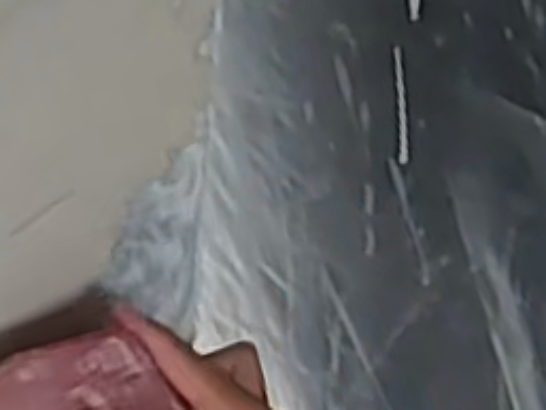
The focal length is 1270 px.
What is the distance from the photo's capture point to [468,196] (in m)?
0.575

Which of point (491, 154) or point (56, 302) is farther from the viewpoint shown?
point (491, 154)

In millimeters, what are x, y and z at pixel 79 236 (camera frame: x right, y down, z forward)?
(-71, 12, 465)

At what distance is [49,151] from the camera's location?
1.423ft

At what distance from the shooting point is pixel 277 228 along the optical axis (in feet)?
2.240

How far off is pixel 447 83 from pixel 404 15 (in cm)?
3.4

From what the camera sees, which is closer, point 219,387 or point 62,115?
point 62,115

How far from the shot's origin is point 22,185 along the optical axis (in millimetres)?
432

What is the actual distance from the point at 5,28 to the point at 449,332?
32.0 cm

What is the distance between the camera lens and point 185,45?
458 mm

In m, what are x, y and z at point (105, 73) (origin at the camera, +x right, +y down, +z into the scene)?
(-0.058, -0.045, 0.437)

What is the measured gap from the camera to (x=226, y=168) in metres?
0.697

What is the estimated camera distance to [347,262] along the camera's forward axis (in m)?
0.660

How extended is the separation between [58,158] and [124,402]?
102 mm

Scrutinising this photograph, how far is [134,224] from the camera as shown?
0.487 m

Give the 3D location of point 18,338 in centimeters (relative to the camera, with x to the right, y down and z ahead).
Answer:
(-9.5, 5.0, 47.0)

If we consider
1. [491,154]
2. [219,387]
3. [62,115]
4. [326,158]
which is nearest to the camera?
[62,115]

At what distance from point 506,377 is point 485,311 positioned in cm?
4.0

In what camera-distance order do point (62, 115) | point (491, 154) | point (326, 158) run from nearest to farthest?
point (62, 115) → point (491, 154) → point (326, 158)

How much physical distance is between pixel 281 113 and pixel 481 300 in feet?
0.427

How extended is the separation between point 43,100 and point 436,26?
0.181 m

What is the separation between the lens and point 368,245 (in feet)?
2.099

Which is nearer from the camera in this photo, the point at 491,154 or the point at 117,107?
the point at 117,107
